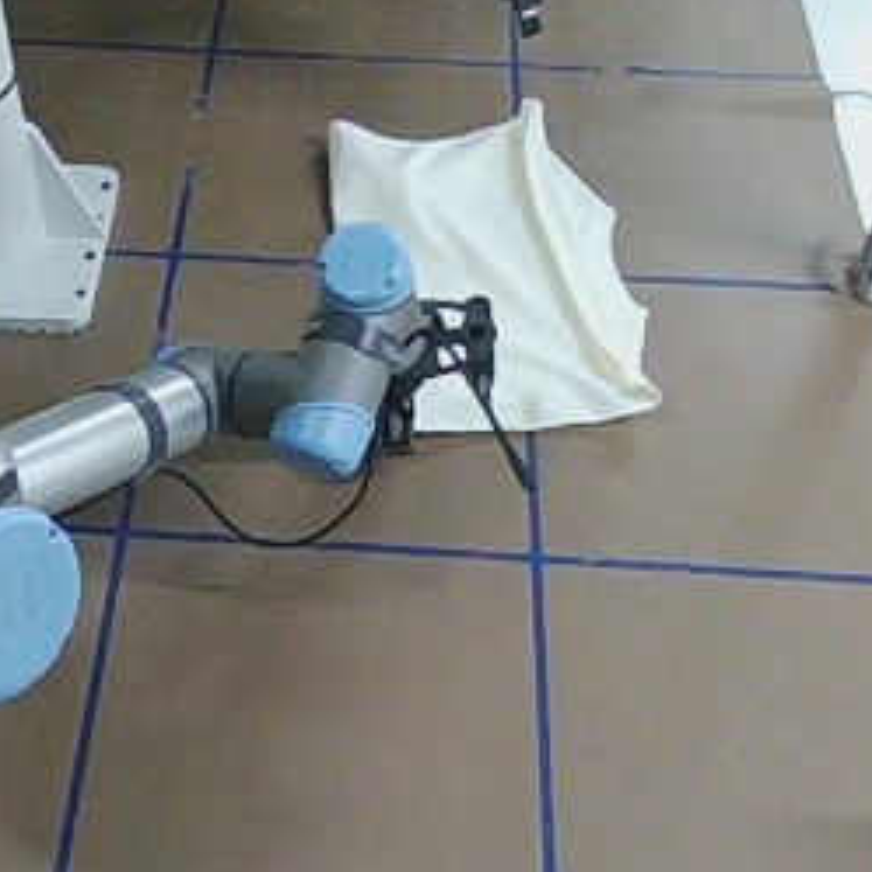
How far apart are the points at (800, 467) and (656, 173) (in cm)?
47.5
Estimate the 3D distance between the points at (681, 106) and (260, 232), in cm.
58.1
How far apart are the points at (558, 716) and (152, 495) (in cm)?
44.6
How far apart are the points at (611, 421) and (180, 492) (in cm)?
44.5
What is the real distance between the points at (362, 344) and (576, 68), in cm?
89.0
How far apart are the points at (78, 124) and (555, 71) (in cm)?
62.0
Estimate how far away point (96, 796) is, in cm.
109.2
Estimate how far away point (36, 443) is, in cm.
93.7
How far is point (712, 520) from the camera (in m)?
1.262
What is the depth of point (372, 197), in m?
1.499
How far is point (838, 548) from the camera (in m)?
1.245
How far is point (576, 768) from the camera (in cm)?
111.0
